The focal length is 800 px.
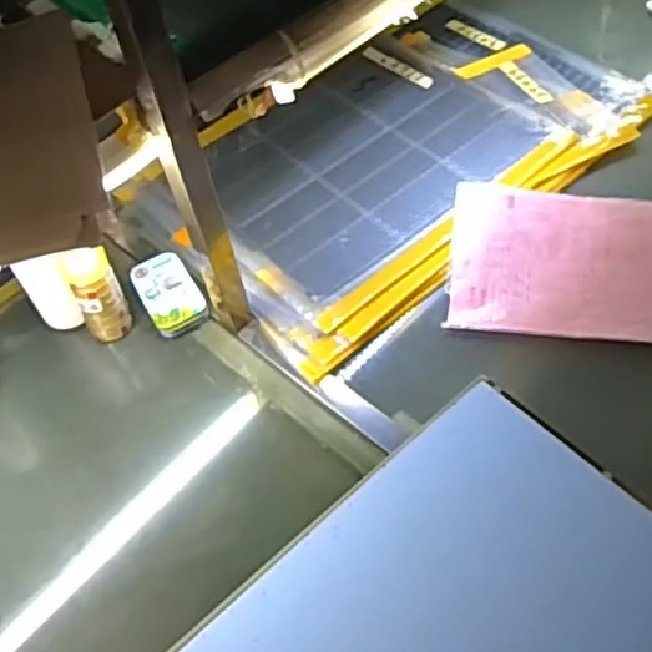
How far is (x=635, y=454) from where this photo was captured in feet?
2.619

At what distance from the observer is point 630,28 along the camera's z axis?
4.322 ft

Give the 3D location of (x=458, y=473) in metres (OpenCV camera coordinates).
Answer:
(0.122, 0.134, 0.756)

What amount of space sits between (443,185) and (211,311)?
33.3 centimetres

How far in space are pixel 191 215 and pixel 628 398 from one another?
47.7 cm

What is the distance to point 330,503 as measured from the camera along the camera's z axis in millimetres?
775

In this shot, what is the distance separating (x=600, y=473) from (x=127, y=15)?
573mm

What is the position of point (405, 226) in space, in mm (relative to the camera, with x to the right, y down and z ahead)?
(96, -122, 963)

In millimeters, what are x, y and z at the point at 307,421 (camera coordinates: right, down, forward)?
(-19, 96, 828)

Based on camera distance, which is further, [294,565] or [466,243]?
[466,243]

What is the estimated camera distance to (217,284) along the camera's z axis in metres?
0.849

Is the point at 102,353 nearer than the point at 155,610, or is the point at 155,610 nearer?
the point at 155,610

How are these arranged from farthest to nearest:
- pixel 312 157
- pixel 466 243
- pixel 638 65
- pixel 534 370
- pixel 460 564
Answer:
1. pixel 638 65
2. pixel 312 157
3. pixel 466 243
4. pixel 534 370
5. pixel 460 564

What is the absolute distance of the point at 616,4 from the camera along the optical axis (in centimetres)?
131.8

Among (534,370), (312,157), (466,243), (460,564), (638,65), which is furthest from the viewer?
(638,65)

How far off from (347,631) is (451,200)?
517 mm

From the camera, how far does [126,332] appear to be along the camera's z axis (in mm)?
912

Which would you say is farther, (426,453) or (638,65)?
(638,65)

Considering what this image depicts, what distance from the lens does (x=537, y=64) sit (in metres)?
1.130

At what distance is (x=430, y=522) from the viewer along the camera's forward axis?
2.427ft

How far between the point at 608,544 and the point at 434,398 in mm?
214

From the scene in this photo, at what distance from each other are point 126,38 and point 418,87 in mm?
600

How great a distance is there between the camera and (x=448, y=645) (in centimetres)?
69.2
